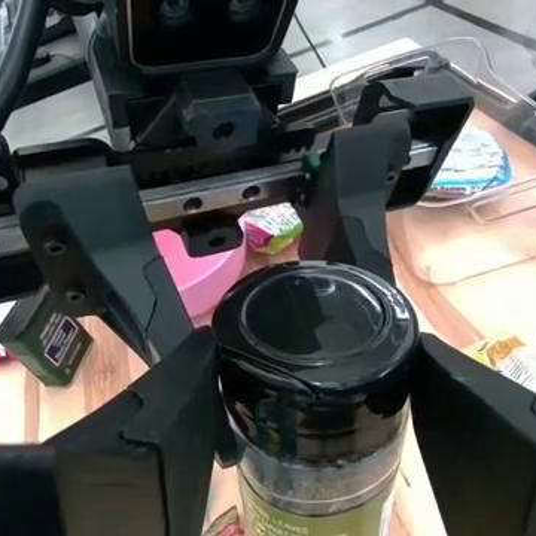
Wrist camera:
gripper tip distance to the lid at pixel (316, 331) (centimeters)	1.3
